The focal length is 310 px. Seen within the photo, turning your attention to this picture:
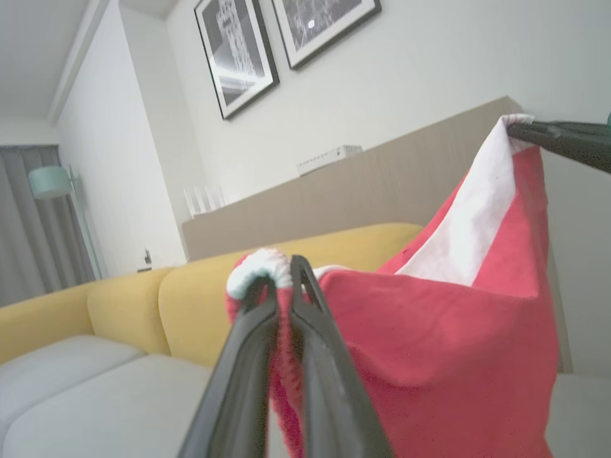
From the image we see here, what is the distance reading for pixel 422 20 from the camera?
1.025 metres

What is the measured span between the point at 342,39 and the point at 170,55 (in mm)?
1223

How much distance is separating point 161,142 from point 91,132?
1051 millimetres

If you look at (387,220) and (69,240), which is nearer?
(387,220)

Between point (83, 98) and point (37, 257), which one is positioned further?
point (37, 257)

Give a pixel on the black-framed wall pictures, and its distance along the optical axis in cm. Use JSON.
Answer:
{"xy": [235, 56], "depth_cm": 151.3}

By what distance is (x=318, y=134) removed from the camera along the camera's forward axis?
4.399 feet

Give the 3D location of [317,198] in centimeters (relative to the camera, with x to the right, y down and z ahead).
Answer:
(3.8, -10.2, 105.9)

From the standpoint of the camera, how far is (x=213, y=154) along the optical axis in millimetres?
1810

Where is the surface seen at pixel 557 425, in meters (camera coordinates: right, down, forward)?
(0.353, 0.275, 0.427)

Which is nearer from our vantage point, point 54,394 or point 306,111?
point 54,394

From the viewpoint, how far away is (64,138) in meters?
2.794

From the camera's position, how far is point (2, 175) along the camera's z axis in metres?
2.563

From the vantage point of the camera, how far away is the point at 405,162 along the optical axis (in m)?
0.857

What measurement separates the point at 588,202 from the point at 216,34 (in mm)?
1680

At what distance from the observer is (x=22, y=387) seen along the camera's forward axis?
112.3cm

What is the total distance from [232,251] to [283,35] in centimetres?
96.5

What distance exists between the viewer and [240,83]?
59.95 inches
